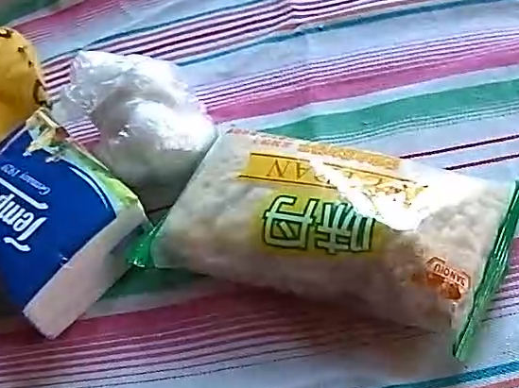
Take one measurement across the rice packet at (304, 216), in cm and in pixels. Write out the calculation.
True size: about 10.1 cm
Endpoints: (188, 182), (503, 274)
Size in pixels = sqrt((503 - 188)^2 + (274 - 182)^2) = 328 px
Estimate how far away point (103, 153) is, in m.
0.191
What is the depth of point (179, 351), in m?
0.178
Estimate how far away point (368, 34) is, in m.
0.229
